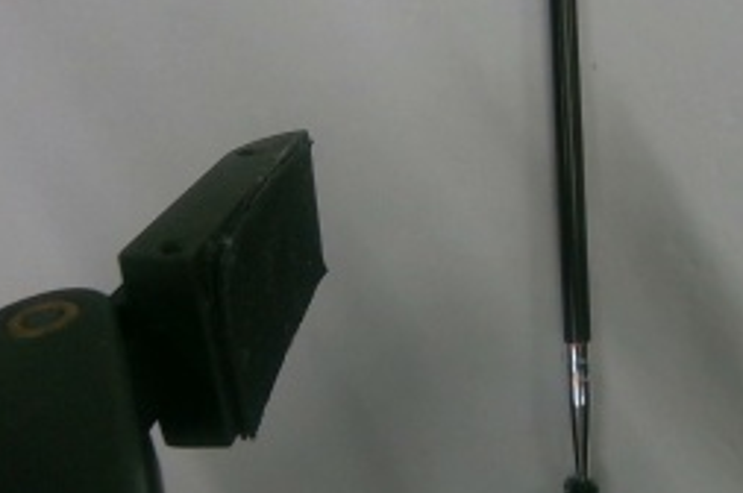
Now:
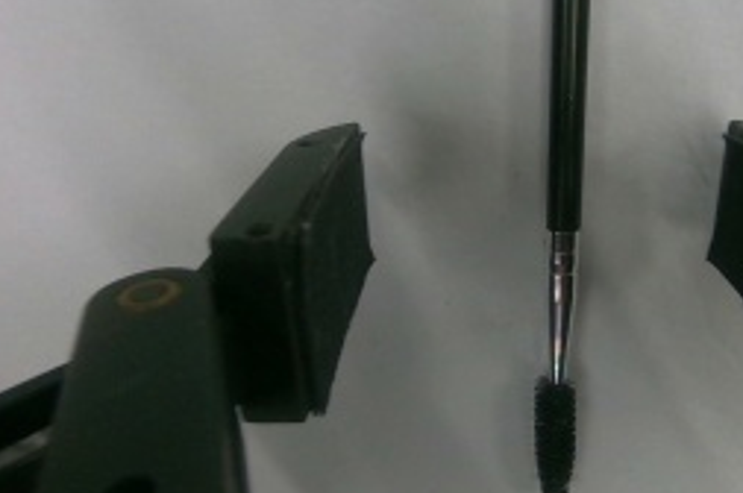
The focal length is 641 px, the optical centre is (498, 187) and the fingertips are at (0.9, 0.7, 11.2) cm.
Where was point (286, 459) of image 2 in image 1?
out of view
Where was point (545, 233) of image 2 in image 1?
[561, 345]
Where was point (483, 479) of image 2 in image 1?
out of view
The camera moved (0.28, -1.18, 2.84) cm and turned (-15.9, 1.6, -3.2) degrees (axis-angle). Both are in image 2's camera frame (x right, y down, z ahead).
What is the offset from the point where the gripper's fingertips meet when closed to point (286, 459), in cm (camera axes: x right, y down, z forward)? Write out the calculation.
Same point in image 1: out of view, so can't triangulate
Depth by eye ≈ 12.9 cm
Right of the camera = (x - centre x) · depth / focal length = (286 - 498) · 12.9 / 641 = -4.3 cm
Down from the camera = (y - centre y) · depth / focal length = (459 - 187) · 12.9 / 641 = 5.5 cm
From the fingertips = (right, down, depth) - fingertips = (-4.3, 5.5, 12.9) - (0.9, 0.7, 11.2) = (-5.2, 4.8, 1.7) cm
Is that point where the fingertips would close? no
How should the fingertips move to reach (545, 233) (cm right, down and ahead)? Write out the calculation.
Same point in image 1: (561, 345)
Lens distortion: small
Without the rotation = (561, 345) rotated by (15.9, -1.6, 3.2) degrees = (538, 167)
Shift in y = 167 - 233 = -66 px
Pixels from centre = 167 - 187 = -20 px
Depth = (focal length · move down - pixels from centre · move ahead) / shift = (641 · (-1.18) - (-20) · 2.84) / (-66) = (-756.38 - (-56.8)) / (-66) = -699.58 / (-66) = 10.6 cm
Right of the camera = (x - centre x) · depth / focal length = (545 - 498) · 10.6 / 641 = 0.8 cm
Down from the camera = (y - centre y) · depth / focal length = (233 - 187) · 10.6 / 641 = 0.8 cm
From the fingertips = (right, down, depth) - fingertips = (0.8, 0.8, 10.6) - (0.9, 0.7, 11.2) = (-0.1, 0.1, -0.6) cm
Is that point where the fingertips would close? yes
